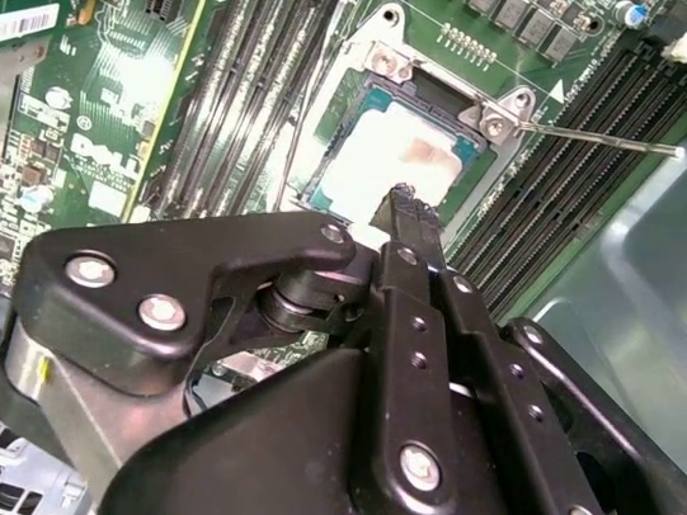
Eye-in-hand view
camera range to the surface at (281, 71): 17.8 cm
viewer distance to the surface at (521, 46): 17.1 cm
depth of the surface at (456, 118): 18.4 cm
camera depth of the surface at (132, 146): 19.8 cm
the surface at (488, 339) z-depth: 10.0 cm
